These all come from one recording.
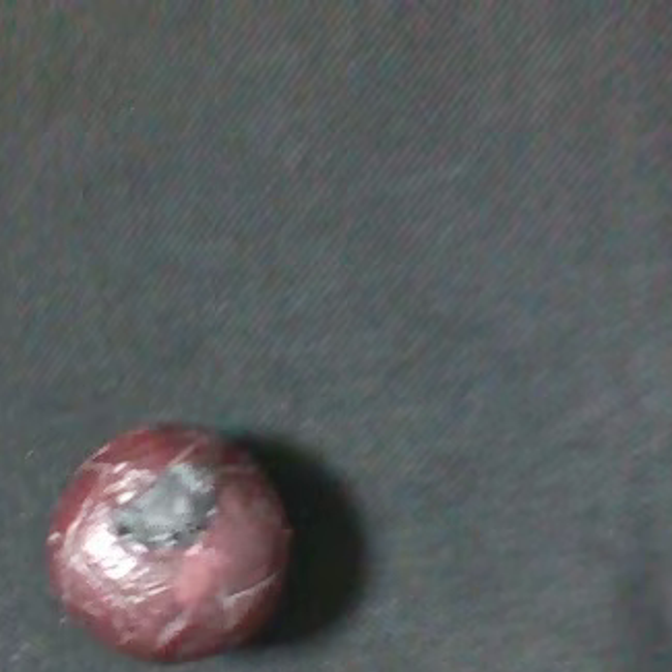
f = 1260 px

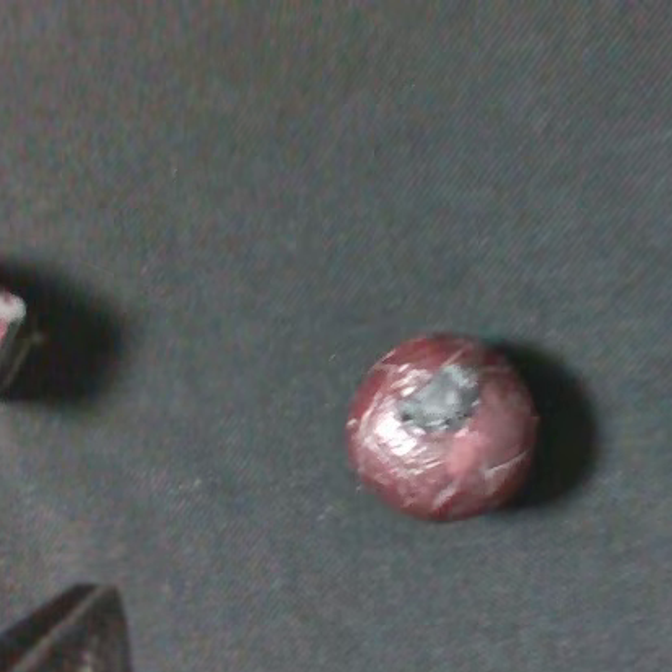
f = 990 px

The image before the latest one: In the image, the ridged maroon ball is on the left.
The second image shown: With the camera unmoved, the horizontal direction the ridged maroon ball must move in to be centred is left.
